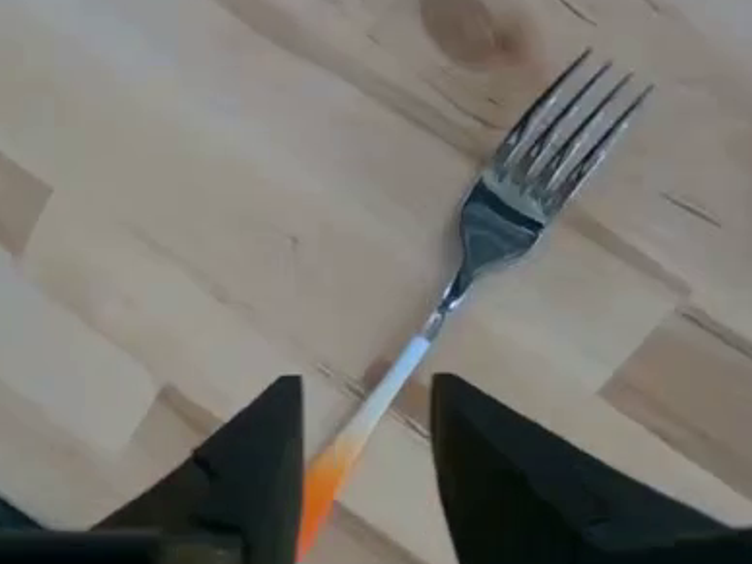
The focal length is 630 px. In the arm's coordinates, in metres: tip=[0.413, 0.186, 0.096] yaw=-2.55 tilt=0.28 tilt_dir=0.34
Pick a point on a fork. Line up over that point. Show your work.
Fork: pixel (504, 214)
Going straight down, the gripper lands at: (430, 263)
Offset right in the image ≈ 0.022 m
Offset up in the image ≈ 0.017 m
Image right, in the arm's axes = (cos(yaw), sin(yaw)) = (cos(-2.55), sin(-2.55)) = (-0.830, -0.558)
Image up, in the arm's axes = (-sin(yaw), cos(yaw)) = (0.558, -0.830)
Move = offset right × image right + offset up × image up = 0.022 × (-0.830, -0.558) + 0.017 × (0.558, -0.830) = (-0.009, -0.026) m
New position = tip + move = (0.413, 0.186) + (-0.009, -0.026) = (0.404, 0.160) m
Length of the move = √((-0.009)² + (-0.026)²) = 0.028 m
Lined up to begin with (within 0.02 m)? 0.028 ≥ 0.02, so no
